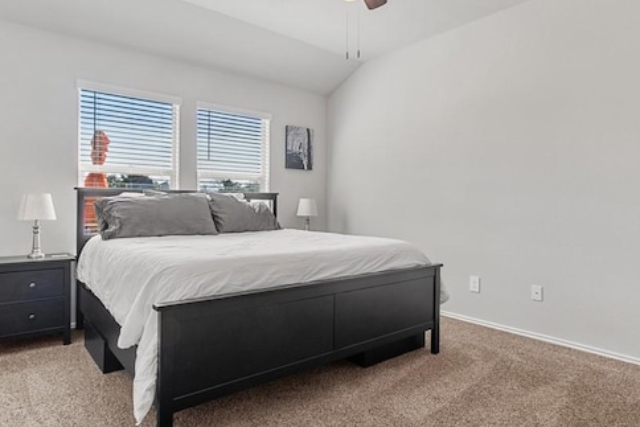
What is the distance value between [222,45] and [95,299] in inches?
98.5

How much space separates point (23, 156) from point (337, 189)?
3198 mm

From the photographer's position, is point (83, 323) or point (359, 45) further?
point (359, 45)

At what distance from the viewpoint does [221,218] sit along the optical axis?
133 inches

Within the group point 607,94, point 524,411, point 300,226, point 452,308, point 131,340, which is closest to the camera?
point 131,340

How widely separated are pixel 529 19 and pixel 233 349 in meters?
3.30

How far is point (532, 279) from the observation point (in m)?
3.40

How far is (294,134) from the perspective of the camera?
480 cm

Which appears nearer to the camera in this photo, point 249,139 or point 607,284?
point 607,284

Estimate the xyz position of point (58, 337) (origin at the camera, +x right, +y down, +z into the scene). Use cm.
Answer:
(-200, 95, 303)

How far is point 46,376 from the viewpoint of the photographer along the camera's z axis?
2357 mm

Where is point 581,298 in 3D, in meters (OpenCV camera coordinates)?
(1.87, 0.61, 3.15)

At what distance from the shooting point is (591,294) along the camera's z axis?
3100 mm

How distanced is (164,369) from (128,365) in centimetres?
47

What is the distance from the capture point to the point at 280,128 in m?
4.69

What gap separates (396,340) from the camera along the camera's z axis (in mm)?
2671

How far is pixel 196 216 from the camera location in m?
3.19

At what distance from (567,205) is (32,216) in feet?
12.6

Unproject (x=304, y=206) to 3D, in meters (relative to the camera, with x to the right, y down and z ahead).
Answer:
(-0.18, -0.07, 4.64)

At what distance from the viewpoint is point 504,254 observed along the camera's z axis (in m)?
3.56

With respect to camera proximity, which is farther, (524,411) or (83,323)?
(83,323)

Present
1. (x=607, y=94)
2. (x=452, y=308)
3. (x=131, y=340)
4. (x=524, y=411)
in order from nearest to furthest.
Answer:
(x=131, y=340) → (x=524, y=411) → (x=607, y=94) → (x=452, y=308)

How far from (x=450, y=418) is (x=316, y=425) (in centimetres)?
65
